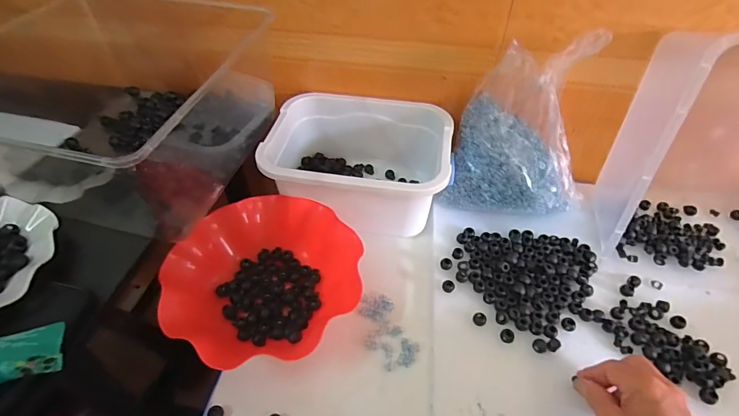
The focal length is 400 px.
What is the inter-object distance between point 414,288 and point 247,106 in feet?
1.20

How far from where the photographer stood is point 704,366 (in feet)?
1.41

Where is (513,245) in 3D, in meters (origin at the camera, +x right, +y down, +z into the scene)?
(0.197, 0.051, 0.541)

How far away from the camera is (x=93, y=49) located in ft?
1.86

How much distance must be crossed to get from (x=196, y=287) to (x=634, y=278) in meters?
0.56

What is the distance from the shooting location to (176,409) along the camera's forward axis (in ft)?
1.99

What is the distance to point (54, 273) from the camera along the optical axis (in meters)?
0.40

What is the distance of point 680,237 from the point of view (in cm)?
55.1

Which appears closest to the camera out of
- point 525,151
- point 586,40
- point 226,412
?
point 226,412

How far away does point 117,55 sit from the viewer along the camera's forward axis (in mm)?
616

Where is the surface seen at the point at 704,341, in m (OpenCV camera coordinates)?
(0.380, 0.152, 0.449)

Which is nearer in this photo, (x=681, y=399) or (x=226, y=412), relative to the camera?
(x=681, y=399)

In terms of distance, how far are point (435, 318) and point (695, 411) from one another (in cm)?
27.8

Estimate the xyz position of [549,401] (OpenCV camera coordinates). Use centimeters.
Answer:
(19.0, 20.3, 41.6)

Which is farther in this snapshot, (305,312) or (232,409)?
(305,312)

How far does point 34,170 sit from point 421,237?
1.677 feet

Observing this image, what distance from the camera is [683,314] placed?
480 mm

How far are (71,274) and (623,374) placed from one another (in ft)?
1.81

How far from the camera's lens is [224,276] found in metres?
0.51

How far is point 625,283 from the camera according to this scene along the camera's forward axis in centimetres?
50.4

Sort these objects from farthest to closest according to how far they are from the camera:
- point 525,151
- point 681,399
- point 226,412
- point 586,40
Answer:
point 525,151 > point 586,40 > point 226,412 > point 681,399

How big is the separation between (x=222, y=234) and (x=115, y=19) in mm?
379

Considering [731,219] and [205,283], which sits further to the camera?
[731,219]
